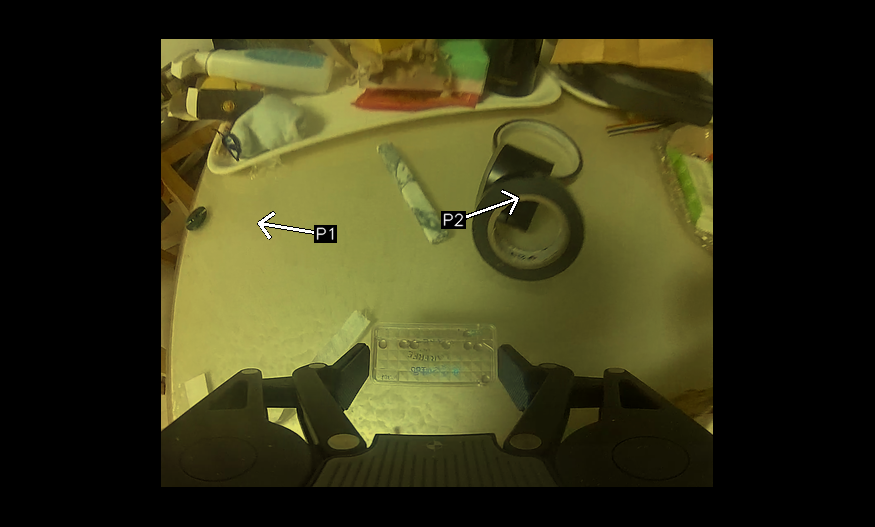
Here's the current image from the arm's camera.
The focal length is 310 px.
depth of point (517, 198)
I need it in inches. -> Roughly 6.9 inches from the viewpoint.
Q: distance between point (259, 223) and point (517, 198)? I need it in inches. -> Around 8.7 inches, point to point.
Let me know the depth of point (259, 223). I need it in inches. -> 9.7 inches.
